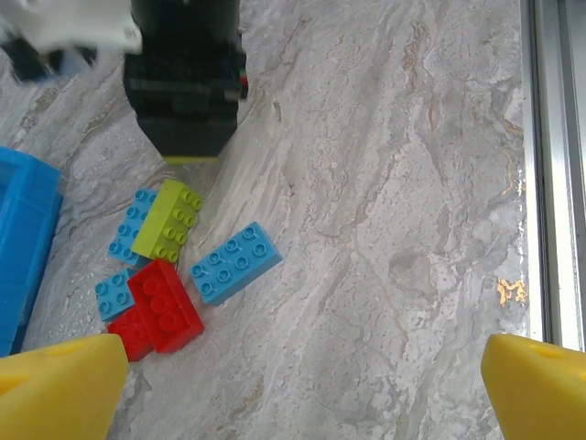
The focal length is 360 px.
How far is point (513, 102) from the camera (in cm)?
27.0
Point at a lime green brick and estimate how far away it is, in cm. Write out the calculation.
Pixel: (161, 237)
Opposite edges: (151, 259), (186, 187)
Size in the image = √((186 − 151)² + (259 − 187)²) = 80 px
Physical size ≈ 6.2 cm
Distance from the camera = focal length × physical size ÷ size in the image = 360 × 6.2 ÷ 80 = 27.9 cm
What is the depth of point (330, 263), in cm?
26.5
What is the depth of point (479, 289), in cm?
23.3
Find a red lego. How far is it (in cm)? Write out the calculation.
Pixel: (169, 315)
Opposite edges: (144, 267), (183, 346)
Size in the image = √((183 − 144)² + (346 − 267)²) = 88 px
Physical size ≈ 6.8 cm
Distance from the camera = focal length × physical size ÷ size in the image = 360 × 6.8 ÷ 88 = 27.8 cm
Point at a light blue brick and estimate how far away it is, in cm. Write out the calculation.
Pixel: (249, 254)
Opposite edges: (199, 290), (269, 240)
Size in the image = √((269 − 199)² + (290 − 240)²) = 86 px
Physical size ≈ 6.2 cm
Distance from the camera = focal length × physical size ÷ size in the image = 360 × 6.2 ÷ 86 = 26.0 cm
